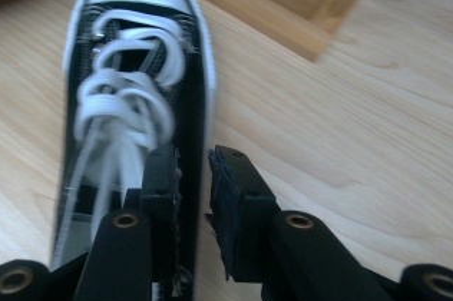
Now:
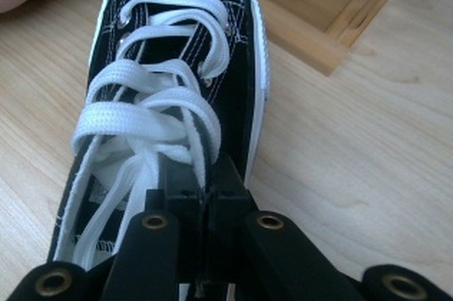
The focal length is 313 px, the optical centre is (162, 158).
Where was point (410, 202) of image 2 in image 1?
[400, 180]
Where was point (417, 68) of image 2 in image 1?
[394, 54]
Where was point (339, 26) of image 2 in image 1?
[321, 14]
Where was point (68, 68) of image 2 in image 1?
[50, 56]
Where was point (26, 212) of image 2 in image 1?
[10, 208]
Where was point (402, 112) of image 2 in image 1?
[384, 95]
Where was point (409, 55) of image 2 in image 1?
[386, 42]
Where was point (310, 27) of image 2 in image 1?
[294, 16]
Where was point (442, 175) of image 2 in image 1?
[426, 153]
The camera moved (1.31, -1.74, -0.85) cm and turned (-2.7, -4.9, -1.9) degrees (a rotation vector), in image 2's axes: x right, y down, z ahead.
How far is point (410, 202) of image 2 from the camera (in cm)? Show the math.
In image 1: (400, 180)
Lens distortion: small
Without the rotation = (400, 180) rotated by (2.7, 4.9, 1.9) degrees = (444, 175)
Disparity in x = 444 - 410 = 34 px
Pixels from centre = 444 - 162 = 282 px
Depth = (focal length · move right - pixels from centre · move ahead) / disparity = (313 · 1.31 - 282 · (-0.85)) / 34 = (410.03 - (-239.7)) / 34 = 649.73 / 34 = 19.1 cm
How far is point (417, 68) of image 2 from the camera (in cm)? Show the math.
In image 1: (394, 54)
Lens distortion: small
Without the rotation = (394, 54) rotated by (2.7, 4.9, 1.9) degrees = (447, 38)
Disparity in x = 447 - 417 = 30 px
Pixels from centre = 447 - 162 = 285 px
Depth = (focal length · move right - pixels from centre · move ahead) / disparity = (313 · 1.31 - 285 · (-0.85)) / 30 = (410.03 - (-242.25)) / 30 = 652.28 / 30 = 21.7 cm
